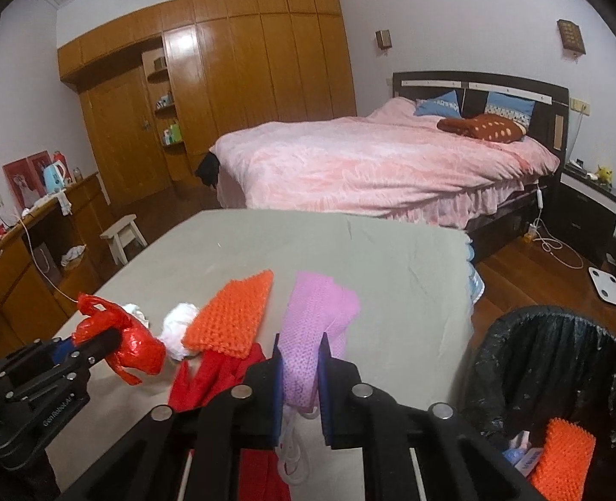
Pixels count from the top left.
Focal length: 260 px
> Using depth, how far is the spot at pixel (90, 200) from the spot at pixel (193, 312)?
About 2.090 metres.
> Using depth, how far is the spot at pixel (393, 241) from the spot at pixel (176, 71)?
About 3.166 metres.
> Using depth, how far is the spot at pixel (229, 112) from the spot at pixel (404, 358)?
About 3.218 metres.
